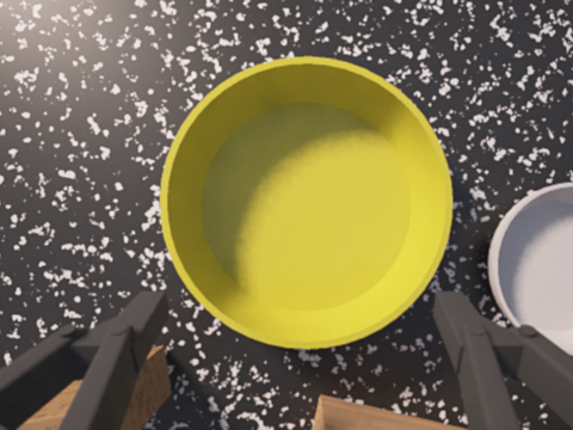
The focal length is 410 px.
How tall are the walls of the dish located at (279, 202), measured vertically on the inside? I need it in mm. about 34 mm
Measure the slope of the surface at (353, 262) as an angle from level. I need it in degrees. about 0 degrees
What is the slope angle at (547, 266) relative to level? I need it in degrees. about 0 degrees
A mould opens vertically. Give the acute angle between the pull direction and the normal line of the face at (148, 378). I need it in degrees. about 90 degrees
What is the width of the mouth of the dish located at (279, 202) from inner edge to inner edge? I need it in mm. about 136 mm
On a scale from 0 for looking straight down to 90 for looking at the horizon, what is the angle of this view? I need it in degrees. about 3 degrees
